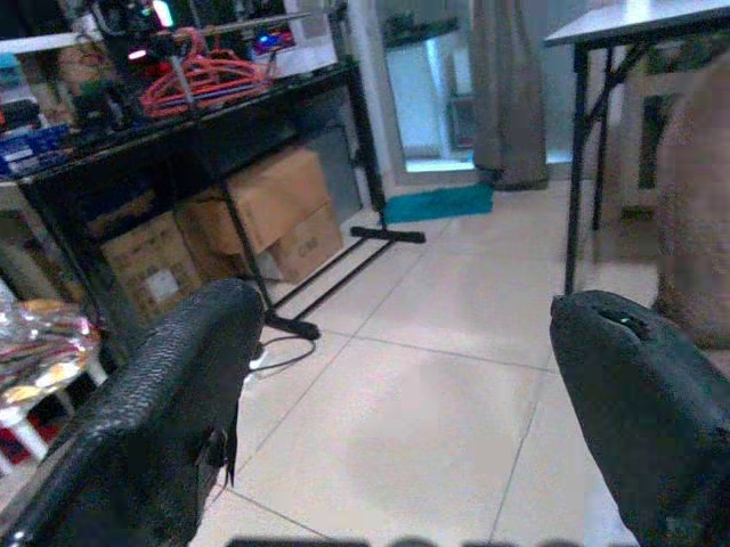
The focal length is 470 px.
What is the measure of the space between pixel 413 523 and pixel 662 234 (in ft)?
2.12

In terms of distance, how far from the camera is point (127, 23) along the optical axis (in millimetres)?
1360

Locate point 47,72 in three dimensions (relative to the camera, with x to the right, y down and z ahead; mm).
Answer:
(-1035, -645, 1473)

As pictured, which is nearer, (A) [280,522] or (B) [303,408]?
(A) [280,522]

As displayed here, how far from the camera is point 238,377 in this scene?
0.09m

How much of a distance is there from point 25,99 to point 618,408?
1.66 meters

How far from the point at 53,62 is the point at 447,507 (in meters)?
1.72

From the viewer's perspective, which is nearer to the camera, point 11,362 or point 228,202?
point 11,362

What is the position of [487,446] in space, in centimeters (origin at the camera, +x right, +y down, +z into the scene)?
(23.9, 35.5, 95.8)

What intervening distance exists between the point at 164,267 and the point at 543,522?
128.0 cm

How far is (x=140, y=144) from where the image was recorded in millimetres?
1128

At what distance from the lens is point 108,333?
1138 millimetres

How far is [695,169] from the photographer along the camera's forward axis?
0.54m

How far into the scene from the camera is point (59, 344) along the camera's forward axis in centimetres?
105.5

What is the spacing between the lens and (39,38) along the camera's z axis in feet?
4.44

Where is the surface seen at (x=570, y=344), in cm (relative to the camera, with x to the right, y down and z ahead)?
(4.0, 1.4, 9.4)

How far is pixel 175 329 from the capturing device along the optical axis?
0.241ft

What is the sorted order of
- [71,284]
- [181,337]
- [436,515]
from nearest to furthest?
[181,337], [436,515], [71,284]

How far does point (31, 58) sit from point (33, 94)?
0.353ft

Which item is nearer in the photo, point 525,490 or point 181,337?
point 181,337

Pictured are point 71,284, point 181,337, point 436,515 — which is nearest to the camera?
point 181,337

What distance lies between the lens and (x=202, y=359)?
70 millimetres

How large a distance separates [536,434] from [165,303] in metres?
1.18
